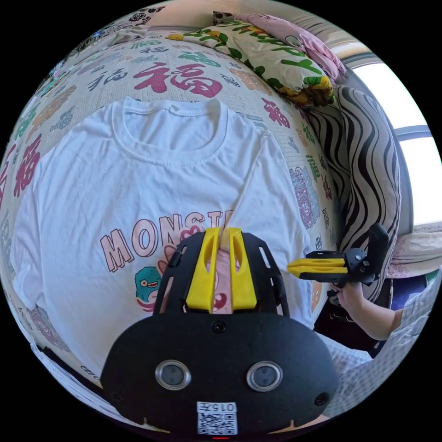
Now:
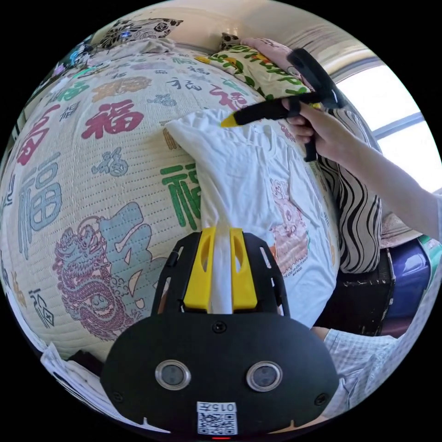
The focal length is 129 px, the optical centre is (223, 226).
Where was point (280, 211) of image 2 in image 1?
hidden
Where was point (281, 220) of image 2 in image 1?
hidden
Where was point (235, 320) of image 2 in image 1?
on the gripper
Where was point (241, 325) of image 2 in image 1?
on the gripper
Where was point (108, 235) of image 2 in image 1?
out of view
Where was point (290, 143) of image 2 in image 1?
[274, 127]
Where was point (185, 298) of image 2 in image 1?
on the gripper
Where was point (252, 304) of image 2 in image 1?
on the gripper
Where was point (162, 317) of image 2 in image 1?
on the gripper
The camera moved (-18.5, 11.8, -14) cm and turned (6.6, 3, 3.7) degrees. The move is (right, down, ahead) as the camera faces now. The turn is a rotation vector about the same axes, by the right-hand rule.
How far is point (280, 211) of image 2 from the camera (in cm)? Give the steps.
In image 1: hidden, so can't triangulate
Depth: about 28.5 cm
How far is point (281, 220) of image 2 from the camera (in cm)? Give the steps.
In image 1: hidden, so can't triangulate
Depth: about 27.6 cm
